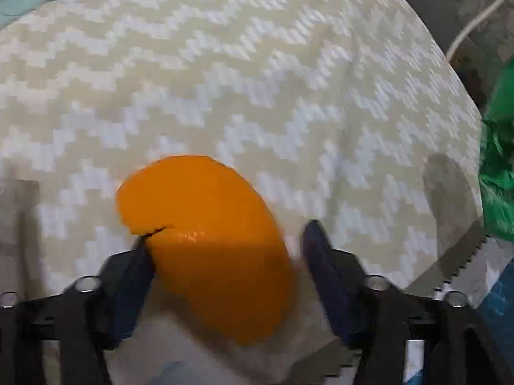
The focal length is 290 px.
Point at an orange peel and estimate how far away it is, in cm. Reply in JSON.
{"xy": [214, 243], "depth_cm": 10.8}
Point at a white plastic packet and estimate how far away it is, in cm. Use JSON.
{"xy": [195, 383], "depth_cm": 10.1}
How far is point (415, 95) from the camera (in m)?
0.192
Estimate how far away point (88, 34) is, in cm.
16.0
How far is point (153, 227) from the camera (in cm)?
11.0
